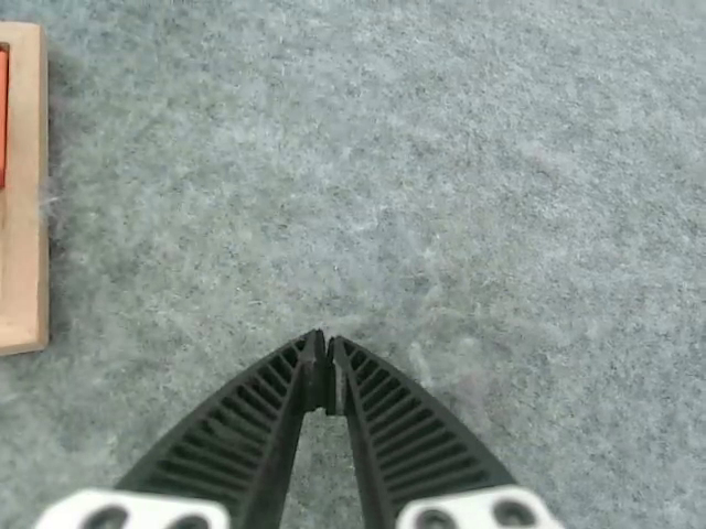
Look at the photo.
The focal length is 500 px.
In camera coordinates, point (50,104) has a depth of 0.19 meters.
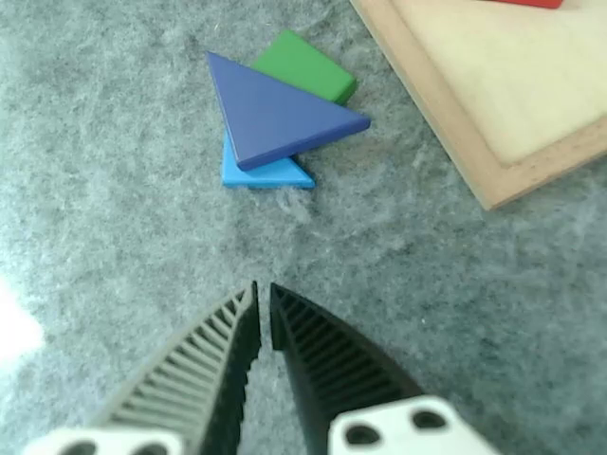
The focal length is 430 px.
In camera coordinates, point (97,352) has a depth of 0.16 meters.
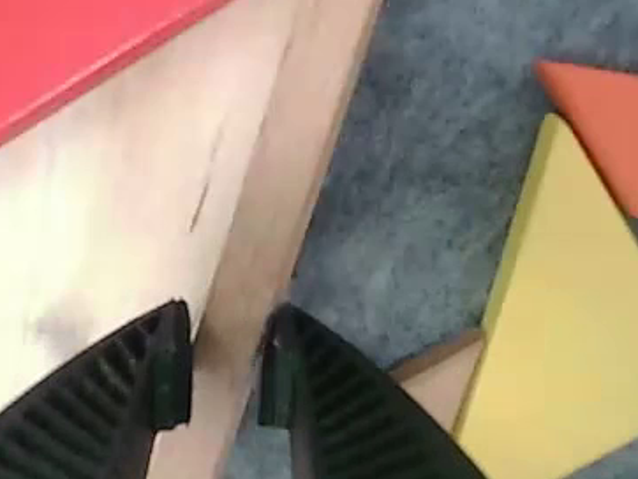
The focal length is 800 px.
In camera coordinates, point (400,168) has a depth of 0.16 meters.
